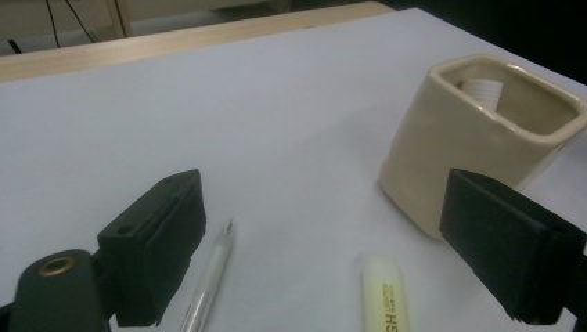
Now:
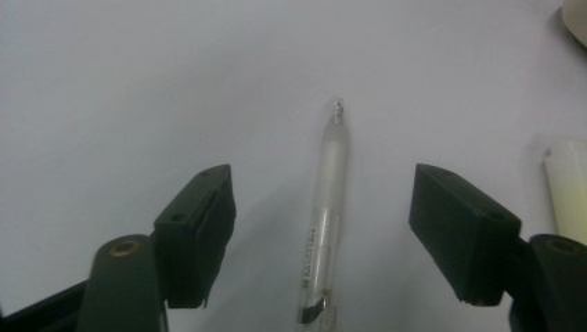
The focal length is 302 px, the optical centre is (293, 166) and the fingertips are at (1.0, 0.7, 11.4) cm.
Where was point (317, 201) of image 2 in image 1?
[199, 285]
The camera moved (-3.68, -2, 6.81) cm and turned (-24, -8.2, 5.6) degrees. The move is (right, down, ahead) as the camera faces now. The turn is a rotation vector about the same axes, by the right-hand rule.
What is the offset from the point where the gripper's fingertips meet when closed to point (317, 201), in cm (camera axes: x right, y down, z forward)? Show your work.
Match in image 1: (199, 285)
Lens distortion: small
With the camera's turn undone = (199, 285) rotated by (24, 8.2, -5.6) degrees = (255, 157)
Disparity in x = 255 - 317 = -62 px
Pixels from centre = 255 - 293 = -38 px
Depth = (focal length · move right - pixels from centre · move ahead) / disparity = (302 · (-3.68) - (-38) · 6.81) / (-62) = (-1111.36 - (-258.78)) / (-62) = -852.58 / (-62) = 13.8 cm
Right of the camera = (x - centre x) · depth / focal length = (317 - 293) · 13.8 / 302 = 1.1 cm
Down from the camera = (y - centre y) · depth / focal length = (201 - 166) · 13.8 / 302 = 1.6 cm
Offset = (right, down, depth) - fingertips = (1.1, 1.6, 13.8) - (1.0, 0.7, 11.4) = (0.1, 0.9, 2.4) cm
Would closing now pinch that exact spot? no
